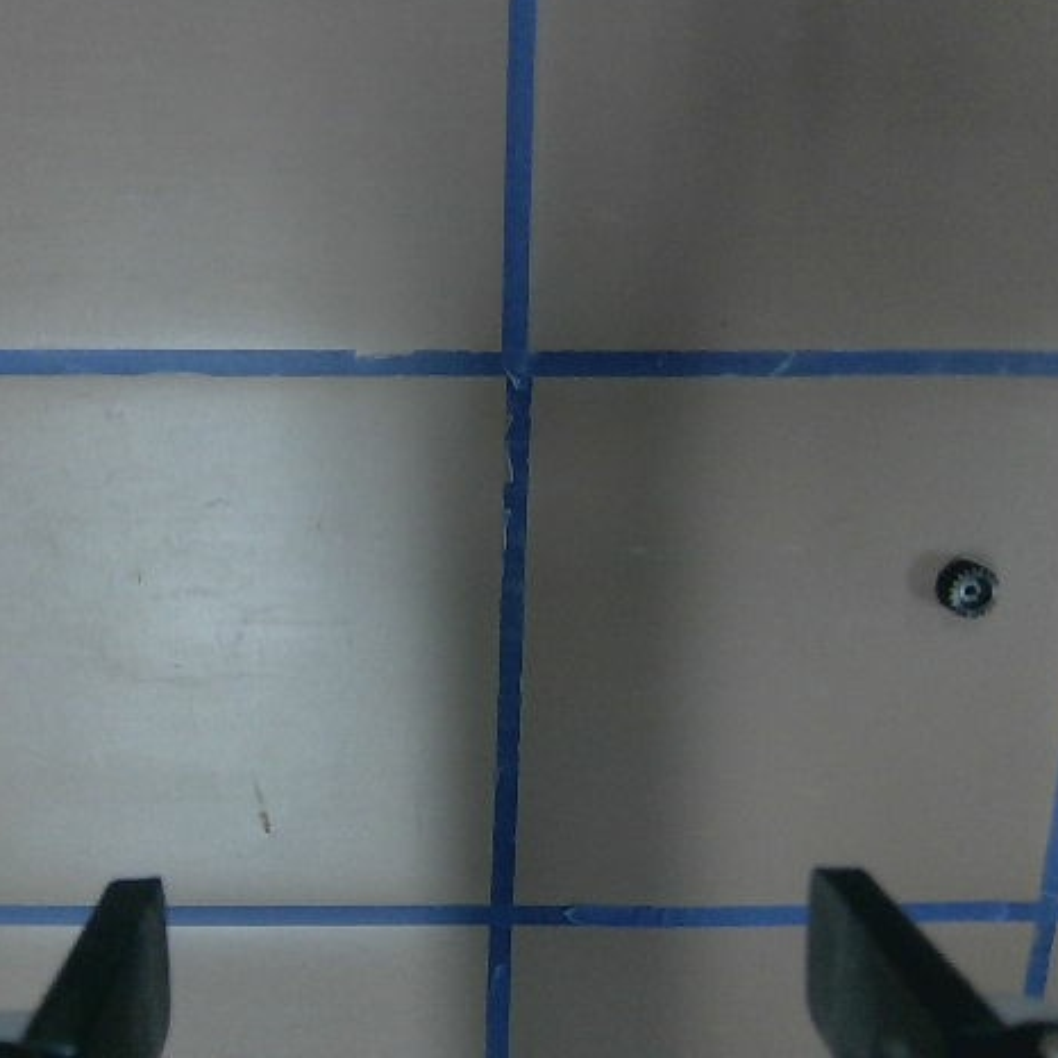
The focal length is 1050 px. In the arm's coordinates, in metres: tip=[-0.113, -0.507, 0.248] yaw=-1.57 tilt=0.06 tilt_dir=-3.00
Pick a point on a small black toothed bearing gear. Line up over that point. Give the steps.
Small black toothed bearing gear: at (966, 586)
Spot straight below the gripper: (427, 542)
Gap right in the image ≈ 0.217 m
Gap up in the image ≈ -0.021 m
Image right, in the arm's axes = (cos(yaw), sin(yaw)) = (cos(-1.57), sin(-1.57)) = (0.001, -1.000)
Image up, in the arm's axes = (-sin(yaw), cos(yaw)) = (1.000, 0.001)
Move = gap right · image right + gap up · image up = 0.217 · (0.001, -1.000) + (-0.021) · (1.000, 0.001) = (-0.021, -0.217) m
Target = tip + move = (-0.113, -0.507) + (-0.021, -0.217) = (-0.134, -0.724) m
Distance to move = √((-0.021)² + (-0.217)²) = 0.218 m
Lined up before the move (within 0.02 m)? 0.218 ≥ 0.02, so no
